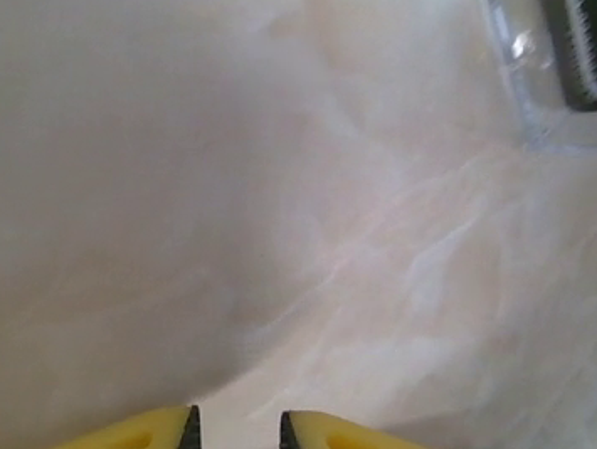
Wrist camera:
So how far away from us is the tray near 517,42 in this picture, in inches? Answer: 5.1 in
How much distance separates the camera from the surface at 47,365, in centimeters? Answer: 8.2 cm
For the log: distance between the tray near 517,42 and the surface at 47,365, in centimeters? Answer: 10.2 cm
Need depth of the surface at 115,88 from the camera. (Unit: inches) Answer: 3.1 in
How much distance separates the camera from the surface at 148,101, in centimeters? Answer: 8.2 cm
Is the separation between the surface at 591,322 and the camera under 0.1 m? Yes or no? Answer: no
